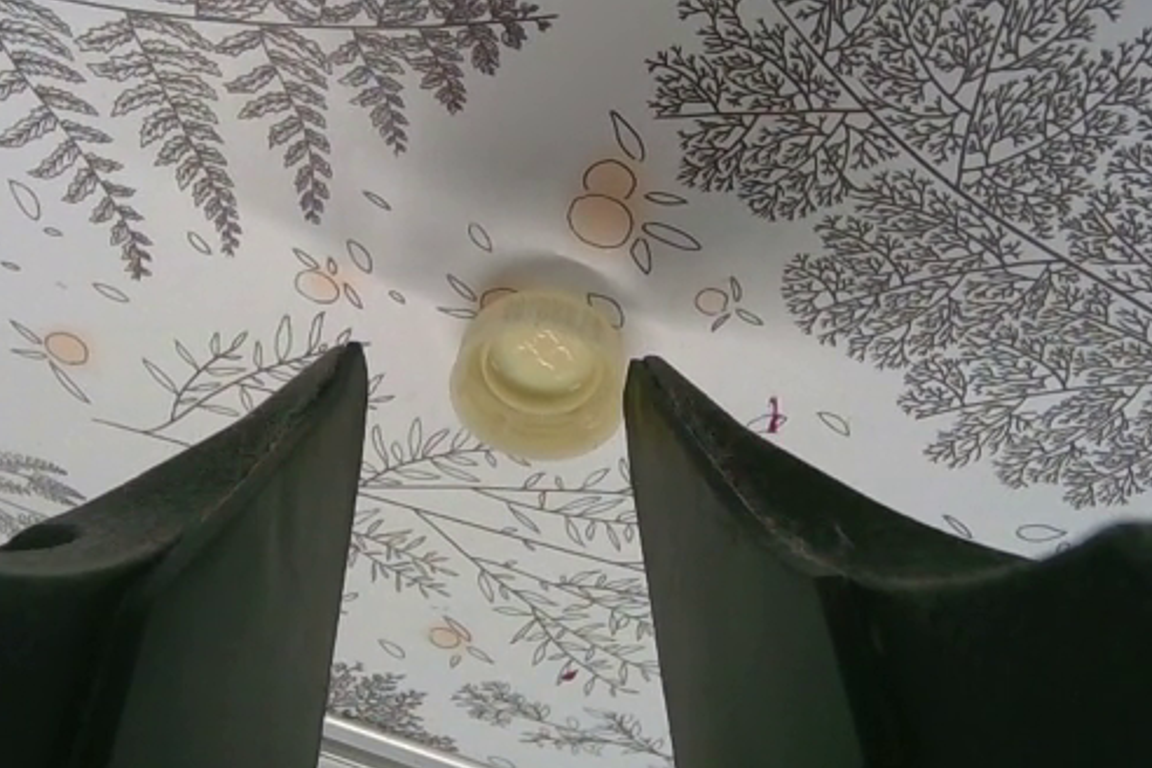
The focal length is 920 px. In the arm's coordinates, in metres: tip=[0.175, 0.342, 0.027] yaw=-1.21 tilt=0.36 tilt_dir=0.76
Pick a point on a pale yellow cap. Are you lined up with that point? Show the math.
Pale yellow cap: pixel (542, 375)
Where the gripper would land: (503, 323)
Gap right in the image ≈ 0.008 m
Gap up in the image ≈ -0.008 m
Image right, in the arm's axes = (cos(yaw), sin(yaw)) = (cos(-1.21), sin(-1.21)) = (0.353, -0.936)
Image up, in the arm's axes = (-sin(yaw), cos(yaw)) = (0.936, 0.353)
Move = gap right × image right + gap up × image up = 0.008 × (0.353, -0.936) + (-0.008) × (0.936, 0.353) = (-0.005, -0.010) m
Goal = tip + move = (0.175, 0.342) + (-0.005, -0.010) = (0.170, 0.332) m
Distance to move = √((-0.005)² + (-0.010)²) = 0.011 m
Lined up (within 0.02 m)? 0.011 < 0.02, so yes
